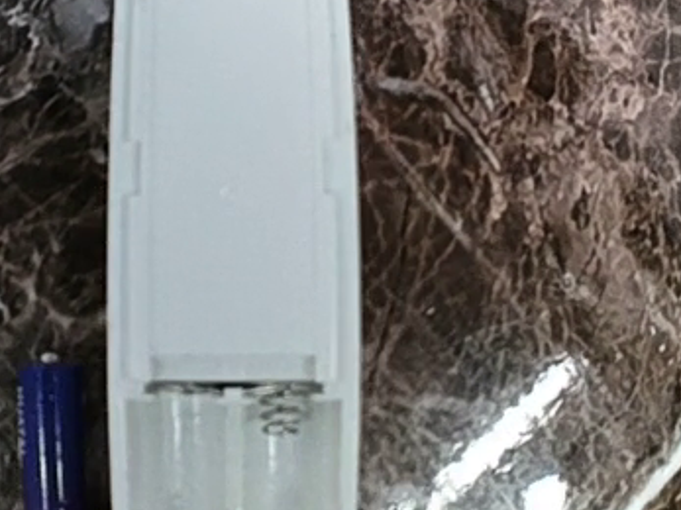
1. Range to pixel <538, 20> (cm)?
12.0 centimeters
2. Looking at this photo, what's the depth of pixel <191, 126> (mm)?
75 millimeters
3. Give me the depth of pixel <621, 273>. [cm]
11.8 centimeters
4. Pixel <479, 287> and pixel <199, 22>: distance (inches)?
2.5 inches
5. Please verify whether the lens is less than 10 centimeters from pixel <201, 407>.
yes
